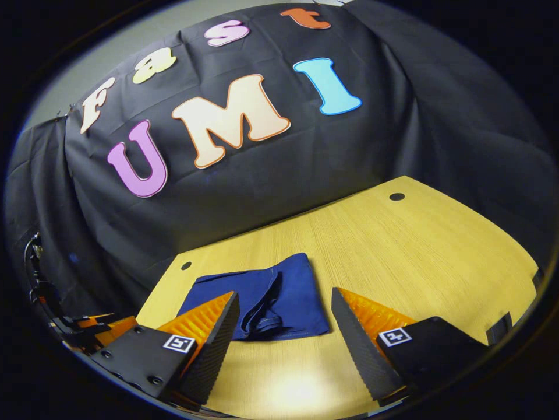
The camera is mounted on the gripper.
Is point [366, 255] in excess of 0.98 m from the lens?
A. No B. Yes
A
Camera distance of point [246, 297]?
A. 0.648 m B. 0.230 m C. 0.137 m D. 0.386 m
D
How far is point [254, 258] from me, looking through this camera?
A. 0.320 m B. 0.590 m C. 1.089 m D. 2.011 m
B
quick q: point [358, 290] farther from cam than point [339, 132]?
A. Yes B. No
B
